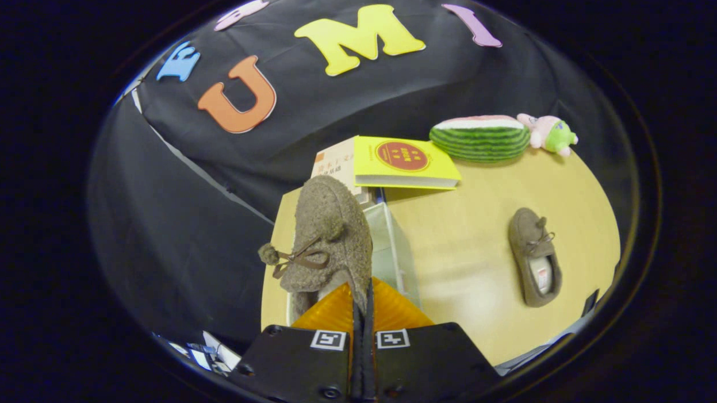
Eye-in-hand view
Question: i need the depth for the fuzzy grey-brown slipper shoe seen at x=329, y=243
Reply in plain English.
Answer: The fuzzy grey-brown slipper shoe seen at x=329, y=243 appears at a camera distance of 14 centimetres.

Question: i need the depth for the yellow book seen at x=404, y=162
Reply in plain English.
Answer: The yellow book seen at x=404, y=162 appears at a camera distance of 42 centimetres.

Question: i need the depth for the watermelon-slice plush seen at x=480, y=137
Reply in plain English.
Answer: The watermelon-slice plush seen at x=480, y=137 appears at a camera distance of 35 centimetres.

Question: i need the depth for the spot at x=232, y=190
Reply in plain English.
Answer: The spot at x=232, y=190 appears at a camera distance of 83 centimetres.

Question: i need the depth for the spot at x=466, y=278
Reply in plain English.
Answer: The spot at x=466, y=278 appears at a camera distance of 29 centimetres.

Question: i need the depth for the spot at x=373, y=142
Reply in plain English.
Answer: The spot at x=373, y=142 appears at a camera distance of 47 centimetres.

